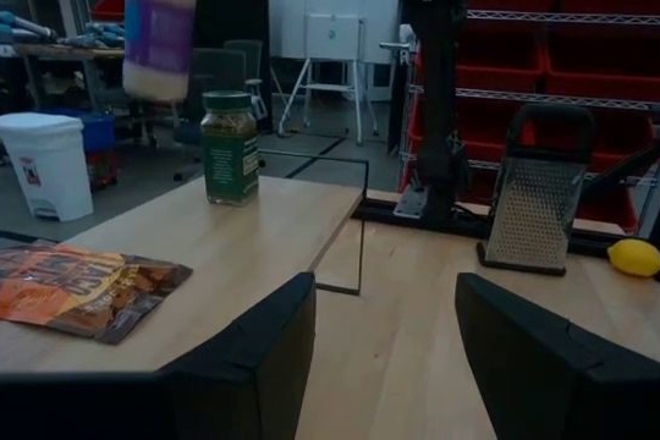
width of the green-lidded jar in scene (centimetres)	5.2
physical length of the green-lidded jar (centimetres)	10.8
